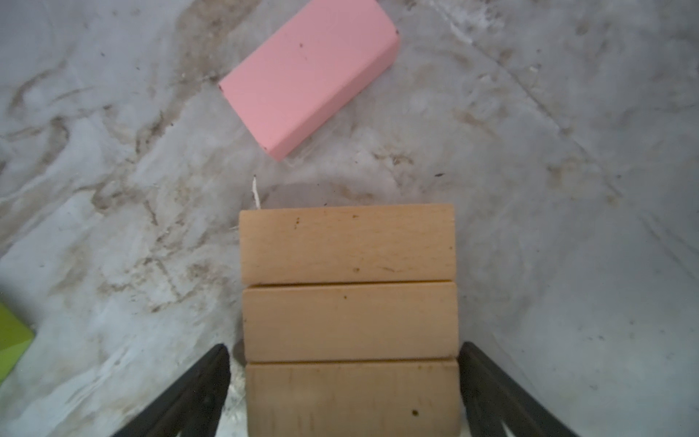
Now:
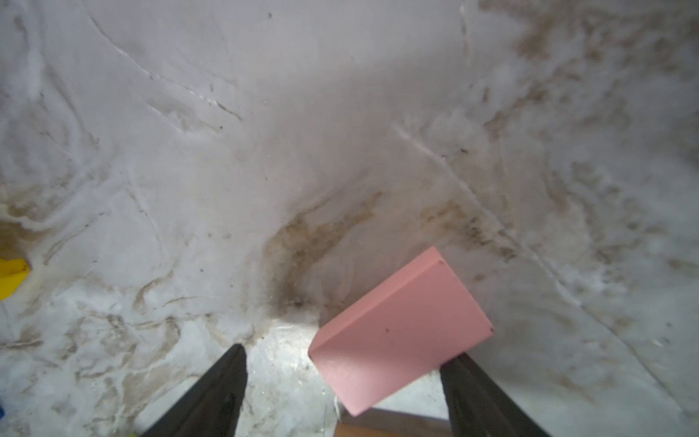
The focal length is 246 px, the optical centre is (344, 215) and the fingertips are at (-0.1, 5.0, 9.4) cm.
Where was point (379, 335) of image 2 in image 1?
[292, 52]
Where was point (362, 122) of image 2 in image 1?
out of view
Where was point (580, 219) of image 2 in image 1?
out of view
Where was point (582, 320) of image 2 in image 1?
[475, 57]
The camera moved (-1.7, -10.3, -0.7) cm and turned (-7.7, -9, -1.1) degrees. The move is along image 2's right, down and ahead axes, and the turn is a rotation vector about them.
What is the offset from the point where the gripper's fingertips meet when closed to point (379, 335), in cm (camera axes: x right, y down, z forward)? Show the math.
Match in image 1: (292, 52)
Lens distortion: small
Corrected for the turn = (292, 52) rotated by (7.7, 9, 1.1) degrees = (332, 3)
Disparity in y = 3 - 335 = -332 px
Pixels from centre = 3 - 215 = -212 px
Depth = (focal length × move down - pixels from centre × move ahead) / disparity = (246 × (-10.3) - (-212) × (-0.7)) / (-332) = (-2533.8 - 148.4) / (-332) = -2682.2 / (-332) = 8.1 cm
Right of the camera ≈ 1.2 cm
Down from the camera ≈ 3.7 cm
Offset = (right, down, depth) - fingertips = (1.2, 3.7, 8.1) - (-0.1, 5.0, 9.4) = (1.3, -1.3, -1.3) cm
Would the fingertips close on that exact spot? no
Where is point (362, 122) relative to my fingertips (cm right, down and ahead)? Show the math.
Match in image 1: out of view, so can't triangulate
Depth by eye ≈ 9.2 cm
Right of the camera ≈ 0.7 cm
Down from the camera ≈ -3.3 cm
Offset = (right, down, depth) - fingertips = (0.7, -3.3, 9.2) - (-0.1, 5.0, 9.4) = (0.8, -8.3, -0.2) cm
Would the fingertips close on that exact spot? no
